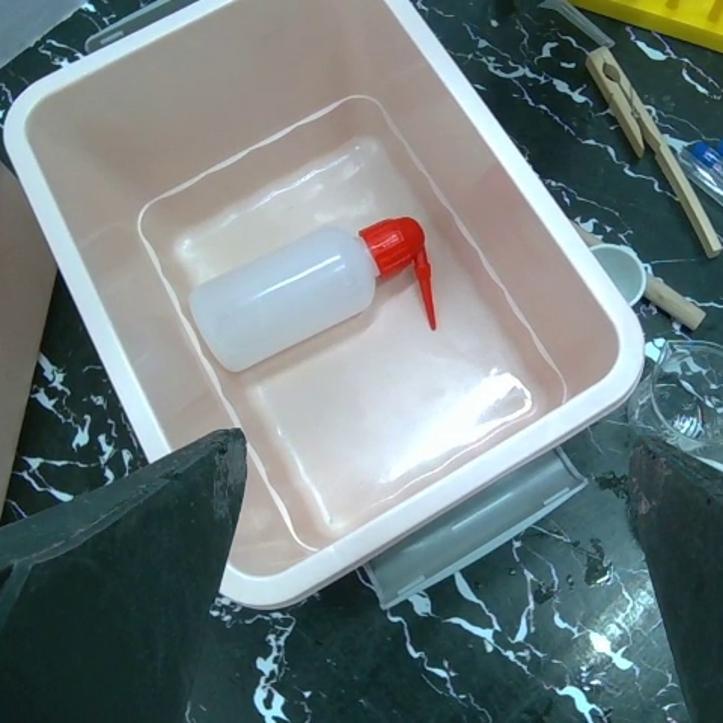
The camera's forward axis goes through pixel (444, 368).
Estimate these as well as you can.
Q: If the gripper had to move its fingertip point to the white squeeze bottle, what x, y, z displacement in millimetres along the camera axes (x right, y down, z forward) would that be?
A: [-93, -62, 245]
